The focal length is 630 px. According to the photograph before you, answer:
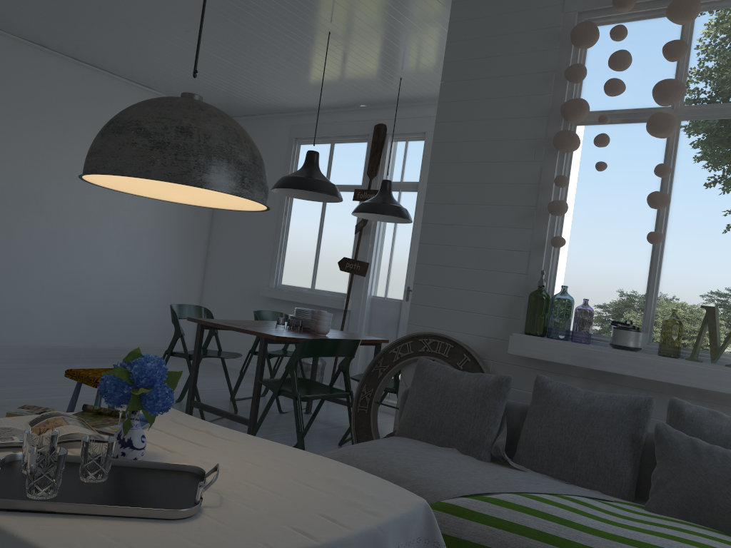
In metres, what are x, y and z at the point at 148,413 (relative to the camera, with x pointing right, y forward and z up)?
(-0.68, 2.00, -0.40)

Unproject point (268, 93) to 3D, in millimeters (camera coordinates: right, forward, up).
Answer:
(-1240, 8056, 2440)

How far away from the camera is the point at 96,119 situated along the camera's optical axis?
802 cm

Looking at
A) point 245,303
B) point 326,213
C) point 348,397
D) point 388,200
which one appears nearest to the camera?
point 348,397

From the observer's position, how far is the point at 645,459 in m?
3.14

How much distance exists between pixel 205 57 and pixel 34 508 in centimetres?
633

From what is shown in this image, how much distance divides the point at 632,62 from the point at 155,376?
11.2 ft

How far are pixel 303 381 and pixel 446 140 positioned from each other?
2.15 m

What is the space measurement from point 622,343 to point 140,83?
7213 millimetres

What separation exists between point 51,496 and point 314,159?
4.36m

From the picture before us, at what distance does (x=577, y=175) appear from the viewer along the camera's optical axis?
403 cm

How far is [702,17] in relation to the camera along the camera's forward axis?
12.0 ft

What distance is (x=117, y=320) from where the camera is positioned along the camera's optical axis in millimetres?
8550

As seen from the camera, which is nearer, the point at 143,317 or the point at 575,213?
the point at 575,213

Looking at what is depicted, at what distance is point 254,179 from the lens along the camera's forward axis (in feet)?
6.43

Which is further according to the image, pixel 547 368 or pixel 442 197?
pixel 442 197

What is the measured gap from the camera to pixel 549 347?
150 inches

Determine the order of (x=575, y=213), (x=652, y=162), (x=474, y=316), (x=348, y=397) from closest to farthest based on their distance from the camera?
1. (x=652, y=162)
2. (x=575, y=213)
3. (x=474, y=316)
4. (x=348, y=397)

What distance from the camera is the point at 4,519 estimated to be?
4.89ft

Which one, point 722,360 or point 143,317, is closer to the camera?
point 722,360

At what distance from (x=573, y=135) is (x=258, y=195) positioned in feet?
8.38

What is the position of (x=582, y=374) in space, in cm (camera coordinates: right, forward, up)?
(131, 384, -54)

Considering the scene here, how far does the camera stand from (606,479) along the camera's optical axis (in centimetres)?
312
